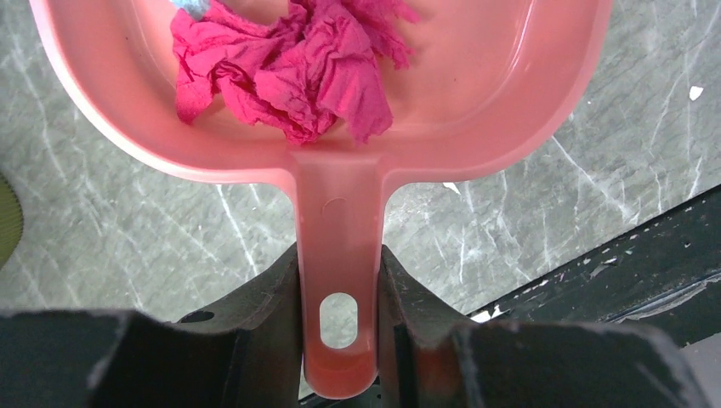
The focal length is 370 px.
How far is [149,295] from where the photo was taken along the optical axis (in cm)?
35.8

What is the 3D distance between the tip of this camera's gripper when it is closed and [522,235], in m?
0.204

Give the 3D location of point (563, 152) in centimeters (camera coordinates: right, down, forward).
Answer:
(15.3, -4.0, 27.5)

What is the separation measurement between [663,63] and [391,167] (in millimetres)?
260

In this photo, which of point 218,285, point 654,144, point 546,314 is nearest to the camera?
point 654,144

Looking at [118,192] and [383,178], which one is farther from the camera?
[118,192]

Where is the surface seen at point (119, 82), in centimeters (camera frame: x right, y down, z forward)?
(-6.7, -3.5, 10.1)

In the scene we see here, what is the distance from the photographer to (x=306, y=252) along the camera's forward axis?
0.113m

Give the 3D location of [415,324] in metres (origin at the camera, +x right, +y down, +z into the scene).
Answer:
(0.011, 0.023, 0.071)

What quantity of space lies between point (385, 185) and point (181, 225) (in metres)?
0.278

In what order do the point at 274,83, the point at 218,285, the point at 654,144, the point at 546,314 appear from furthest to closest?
1. the point at 218,285
2. the point at 546,314
3. the point at 654,144
4. the point at 274,83

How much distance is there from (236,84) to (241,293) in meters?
0.057

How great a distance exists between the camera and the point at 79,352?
32 millimetres

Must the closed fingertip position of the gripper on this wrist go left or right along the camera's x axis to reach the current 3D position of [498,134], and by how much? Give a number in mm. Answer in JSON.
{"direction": "right", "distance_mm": 48}

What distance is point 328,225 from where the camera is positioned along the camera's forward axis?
0.111 metres

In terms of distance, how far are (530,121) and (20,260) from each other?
469mm

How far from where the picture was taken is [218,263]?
0.337 meters

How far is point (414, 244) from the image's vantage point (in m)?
0.311

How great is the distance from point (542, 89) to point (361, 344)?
98 mm

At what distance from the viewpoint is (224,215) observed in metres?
0.321

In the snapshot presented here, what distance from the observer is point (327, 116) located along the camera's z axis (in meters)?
0.105

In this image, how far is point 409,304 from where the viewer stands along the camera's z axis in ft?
0.277

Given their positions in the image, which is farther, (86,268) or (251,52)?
(86,268)

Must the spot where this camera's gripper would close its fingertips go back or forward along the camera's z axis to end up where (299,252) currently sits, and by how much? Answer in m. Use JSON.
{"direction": "back", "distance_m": 0.037}

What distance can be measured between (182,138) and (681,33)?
0.314 m

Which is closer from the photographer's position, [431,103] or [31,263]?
[431,103]

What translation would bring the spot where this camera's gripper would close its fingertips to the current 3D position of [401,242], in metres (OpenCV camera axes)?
(0.042, 0.013, 0.163)
